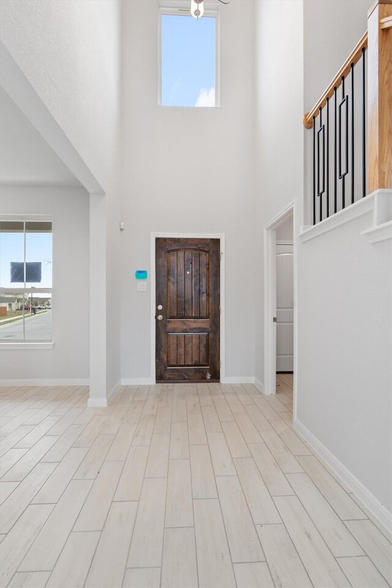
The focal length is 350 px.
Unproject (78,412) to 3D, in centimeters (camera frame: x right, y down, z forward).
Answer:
(-124, 125, 363)

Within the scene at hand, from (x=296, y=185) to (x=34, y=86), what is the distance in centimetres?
227

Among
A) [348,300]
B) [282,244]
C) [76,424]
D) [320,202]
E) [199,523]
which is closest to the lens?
[199,523]

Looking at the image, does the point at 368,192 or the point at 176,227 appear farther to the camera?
the point at 176,227

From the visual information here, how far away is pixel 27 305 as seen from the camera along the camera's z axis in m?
4.72

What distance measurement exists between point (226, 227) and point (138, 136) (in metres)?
1.76

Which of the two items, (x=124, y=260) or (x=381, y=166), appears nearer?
(x=381, y=166)

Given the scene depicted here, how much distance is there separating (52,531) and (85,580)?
41 cm

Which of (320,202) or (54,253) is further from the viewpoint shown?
(54,253)

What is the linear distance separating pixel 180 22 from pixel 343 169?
3879 mm

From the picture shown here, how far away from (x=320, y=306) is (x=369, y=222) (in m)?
0.85

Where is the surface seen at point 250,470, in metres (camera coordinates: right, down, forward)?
(0.38, 1.21, 2.38)

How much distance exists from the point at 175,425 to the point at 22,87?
2812mm

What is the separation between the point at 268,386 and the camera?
427cm

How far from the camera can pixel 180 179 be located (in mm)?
4832

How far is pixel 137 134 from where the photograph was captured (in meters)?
4.80

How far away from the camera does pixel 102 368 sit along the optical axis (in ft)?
12.6

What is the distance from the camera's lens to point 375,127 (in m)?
1.95

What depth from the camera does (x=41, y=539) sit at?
1712mm

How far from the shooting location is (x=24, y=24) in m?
1.71

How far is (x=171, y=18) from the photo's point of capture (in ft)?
16.5

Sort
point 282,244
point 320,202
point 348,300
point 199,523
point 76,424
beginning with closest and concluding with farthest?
point 199,523 → point 348,300 → point 320,202 → point 76,424 → point 282,244

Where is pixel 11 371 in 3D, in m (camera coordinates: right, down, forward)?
(-2.47, 1.04, 4.65)
